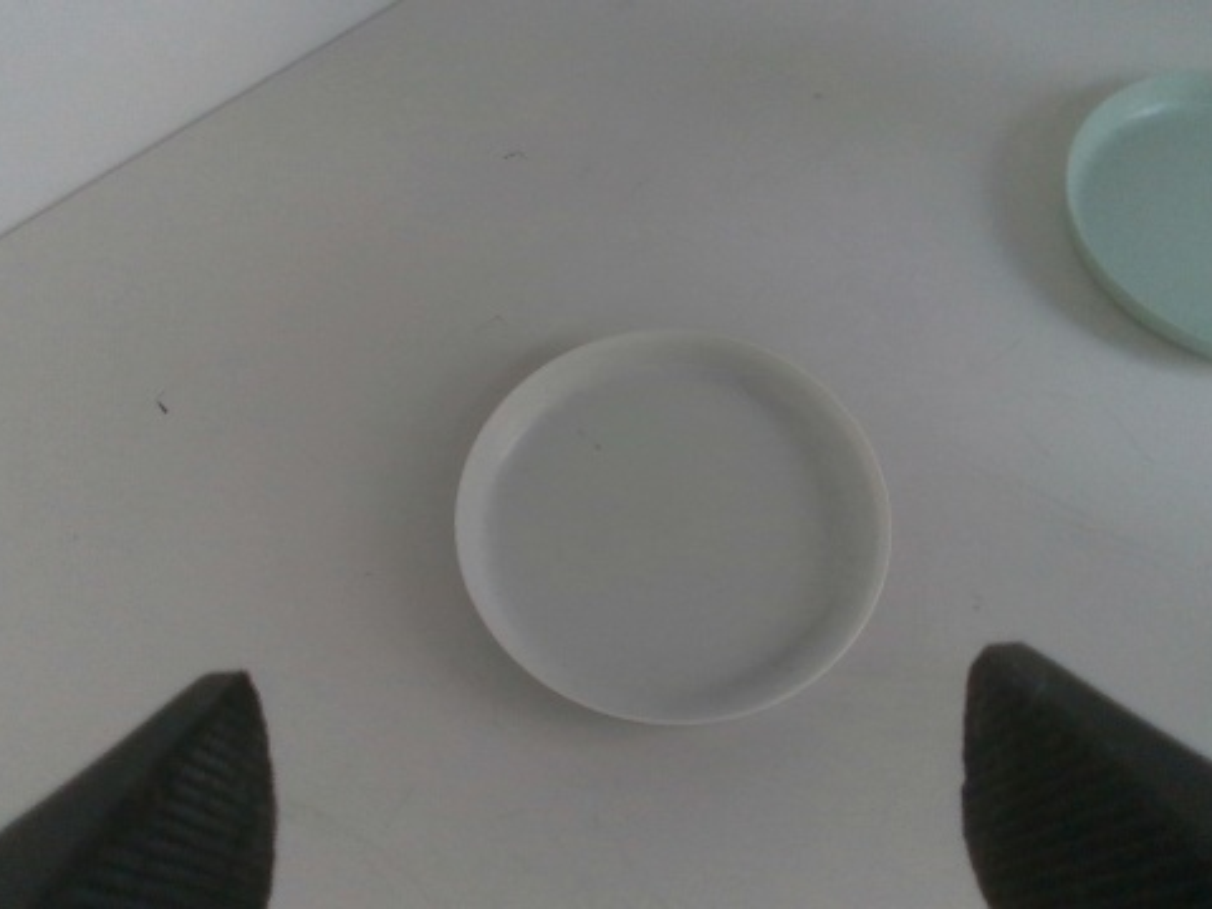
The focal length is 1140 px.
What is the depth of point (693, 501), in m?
0.522
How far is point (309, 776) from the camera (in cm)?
46.7
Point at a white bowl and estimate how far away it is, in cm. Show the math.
Position in the image: (672, 526)
Edges: (455, 528), (890, 528)
Size in the image = 890 − 455 = 435 px
True size ≈ 19.0 cm
Distance from the camera = focal length × true size ÷ size in the image = 1140 × 19.0 ÷ 435 = 49.8 cm
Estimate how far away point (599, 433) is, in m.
0.544
